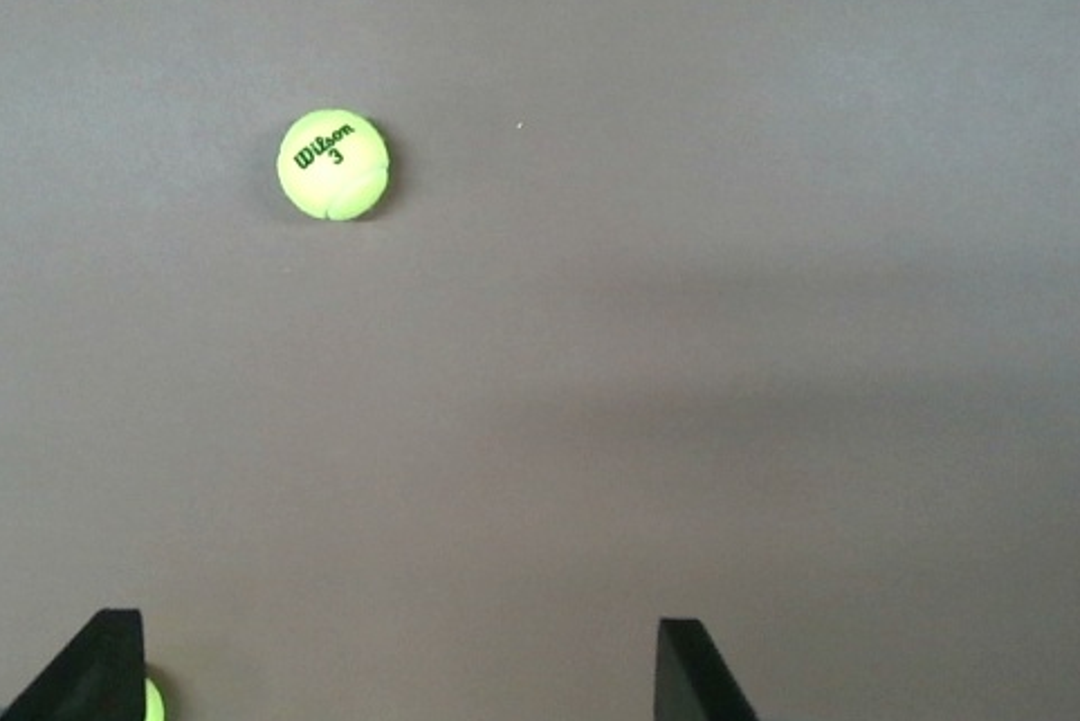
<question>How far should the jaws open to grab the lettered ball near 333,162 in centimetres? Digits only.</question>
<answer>6.9</answer>
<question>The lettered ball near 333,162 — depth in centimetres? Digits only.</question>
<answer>51.8</answer>
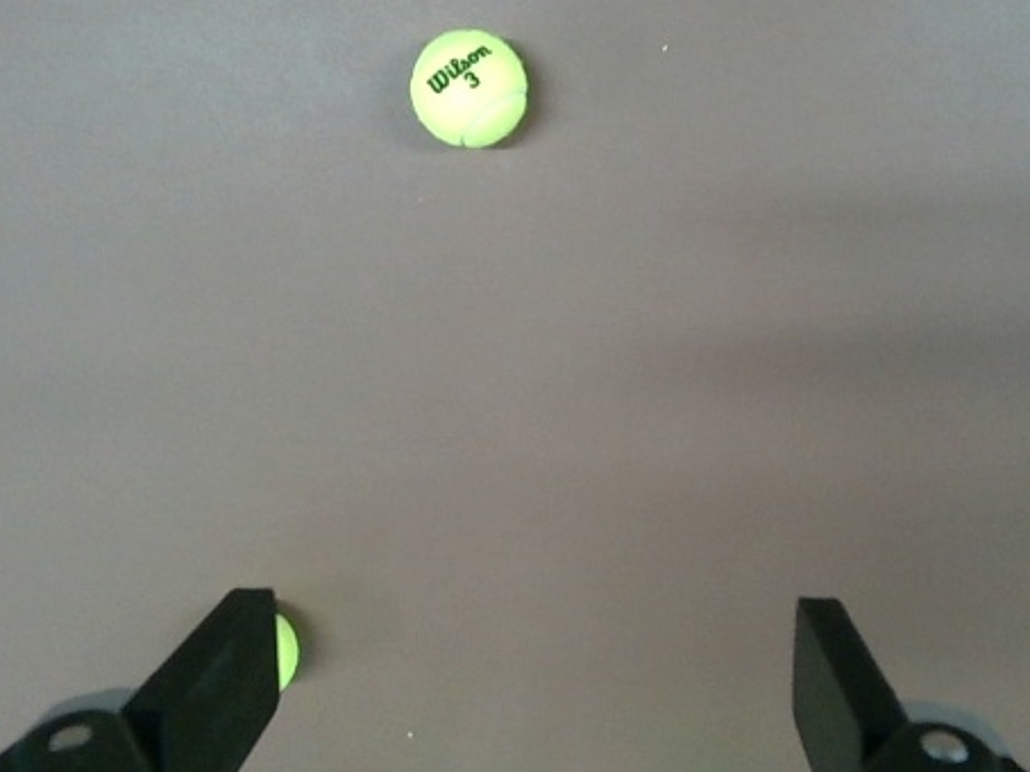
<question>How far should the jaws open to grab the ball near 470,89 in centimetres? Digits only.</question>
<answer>6.9</answer>
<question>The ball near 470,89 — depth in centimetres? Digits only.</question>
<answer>49.6</answer>
